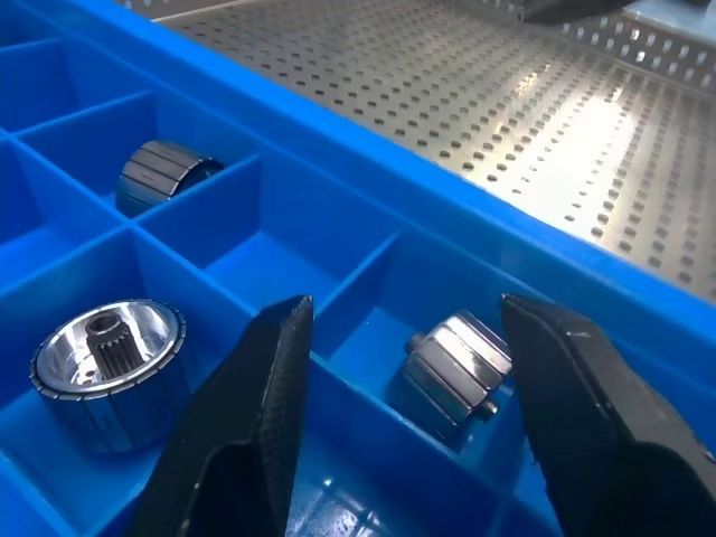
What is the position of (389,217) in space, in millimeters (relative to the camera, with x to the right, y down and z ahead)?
(10, -16, 134)

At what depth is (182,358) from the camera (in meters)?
0.111

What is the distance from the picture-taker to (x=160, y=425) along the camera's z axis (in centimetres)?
11.0

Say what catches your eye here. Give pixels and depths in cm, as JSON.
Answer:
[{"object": "roller", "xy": [457, 373], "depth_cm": 11.4}]

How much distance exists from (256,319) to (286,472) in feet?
0.100

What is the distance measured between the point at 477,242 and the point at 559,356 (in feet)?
0.176

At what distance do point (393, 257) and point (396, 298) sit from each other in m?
0.016

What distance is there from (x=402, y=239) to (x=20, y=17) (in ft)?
0.631

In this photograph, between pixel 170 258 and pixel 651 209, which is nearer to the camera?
pixel 170 258

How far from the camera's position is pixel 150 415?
10.6 centimetres

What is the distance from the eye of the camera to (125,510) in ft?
0.257

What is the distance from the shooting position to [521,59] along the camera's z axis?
15.09 inches

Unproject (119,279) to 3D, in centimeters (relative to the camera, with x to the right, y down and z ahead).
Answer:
(-6.7, 0.2, 12.4)

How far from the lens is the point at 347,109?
266 millimetres

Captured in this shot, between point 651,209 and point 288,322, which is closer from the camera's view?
point 288,322

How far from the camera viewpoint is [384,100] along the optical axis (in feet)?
0.930

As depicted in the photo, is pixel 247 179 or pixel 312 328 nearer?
pixel 312 328

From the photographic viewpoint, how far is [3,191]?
0.140m
